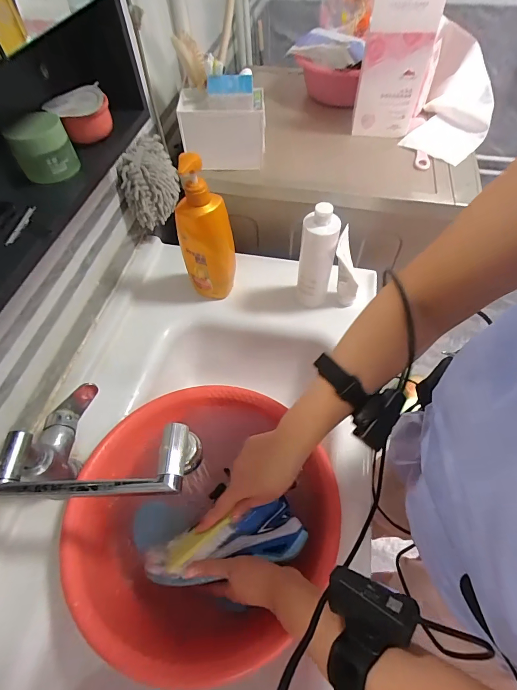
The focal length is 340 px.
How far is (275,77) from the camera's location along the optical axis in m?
0.919

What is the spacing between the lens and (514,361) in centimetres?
22.6

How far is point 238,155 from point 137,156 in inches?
7.70

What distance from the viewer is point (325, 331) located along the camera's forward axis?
0.651 meters

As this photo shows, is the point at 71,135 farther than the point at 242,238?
No

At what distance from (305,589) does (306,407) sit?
7.54 inches

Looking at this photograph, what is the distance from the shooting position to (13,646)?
424mm

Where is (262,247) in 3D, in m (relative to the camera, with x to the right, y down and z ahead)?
(0.010, -0.239, 0.848)

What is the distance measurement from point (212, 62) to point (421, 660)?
826 millimetres

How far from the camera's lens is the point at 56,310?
53.2cm

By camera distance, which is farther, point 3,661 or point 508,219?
point 3,661

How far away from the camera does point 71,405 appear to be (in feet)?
1.612

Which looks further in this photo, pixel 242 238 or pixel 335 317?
pixel 242 238

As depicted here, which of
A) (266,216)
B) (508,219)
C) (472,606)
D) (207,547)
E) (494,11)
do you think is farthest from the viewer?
(494,11)

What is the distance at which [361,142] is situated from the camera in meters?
0.786

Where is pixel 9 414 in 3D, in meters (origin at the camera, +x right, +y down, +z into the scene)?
(-0.347, 0.096, 0.482)

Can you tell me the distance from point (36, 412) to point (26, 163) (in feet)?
1.109

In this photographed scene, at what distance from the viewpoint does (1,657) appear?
41.5 centimetres

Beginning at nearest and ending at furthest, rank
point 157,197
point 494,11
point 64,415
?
1. point 64,415
2. point 157,197
3. point 494,11

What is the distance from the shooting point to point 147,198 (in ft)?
2.092

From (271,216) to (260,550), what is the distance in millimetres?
633

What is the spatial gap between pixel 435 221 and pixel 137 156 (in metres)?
0.576

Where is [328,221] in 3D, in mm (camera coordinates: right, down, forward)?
(107, -188, 526)
